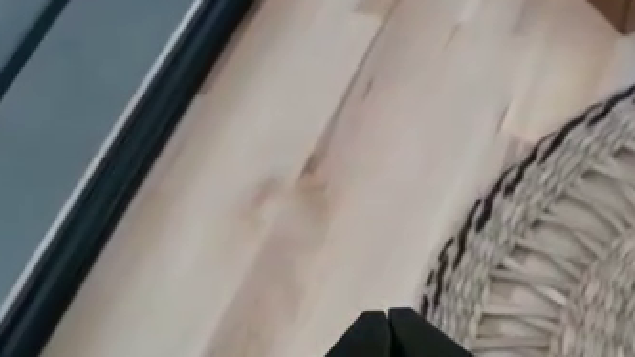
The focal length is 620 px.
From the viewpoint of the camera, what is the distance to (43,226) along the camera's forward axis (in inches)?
60.61

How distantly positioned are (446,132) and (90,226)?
0.688 feet

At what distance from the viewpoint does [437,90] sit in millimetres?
348

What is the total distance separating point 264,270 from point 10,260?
141.0cm

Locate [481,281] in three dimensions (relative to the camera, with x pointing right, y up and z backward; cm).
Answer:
(7.6, -4.8, -28.5)

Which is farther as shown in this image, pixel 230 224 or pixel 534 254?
pixel 230 224

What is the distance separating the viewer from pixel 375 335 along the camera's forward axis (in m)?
0.09

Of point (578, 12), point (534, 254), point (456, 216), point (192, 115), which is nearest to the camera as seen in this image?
point (534, 254)

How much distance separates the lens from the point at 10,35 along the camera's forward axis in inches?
75.59

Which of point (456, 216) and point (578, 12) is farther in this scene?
point (578, 12)

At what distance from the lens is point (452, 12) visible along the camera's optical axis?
371 mm

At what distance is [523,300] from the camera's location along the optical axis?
27.5cm

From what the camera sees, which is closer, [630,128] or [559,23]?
[630,128]

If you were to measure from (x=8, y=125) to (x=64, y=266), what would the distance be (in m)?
1.57

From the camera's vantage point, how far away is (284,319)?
311 millimetres

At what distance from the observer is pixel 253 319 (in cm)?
31.7

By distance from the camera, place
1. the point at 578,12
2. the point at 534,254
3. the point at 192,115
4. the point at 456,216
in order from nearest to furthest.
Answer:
the point at 534,254, the point at 456,216, the point at 578,12, the point at 192,115

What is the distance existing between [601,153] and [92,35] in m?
1.74

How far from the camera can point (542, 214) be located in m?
0.29

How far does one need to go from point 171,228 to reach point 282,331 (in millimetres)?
97

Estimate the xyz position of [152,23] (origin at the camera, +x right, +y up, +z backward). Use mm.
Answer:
(-451, 419, -1750)

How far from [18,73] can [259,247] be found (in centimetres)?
174.4

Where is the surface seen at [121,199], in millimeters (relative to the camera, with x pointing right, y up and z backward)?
(-117, -13, -375)
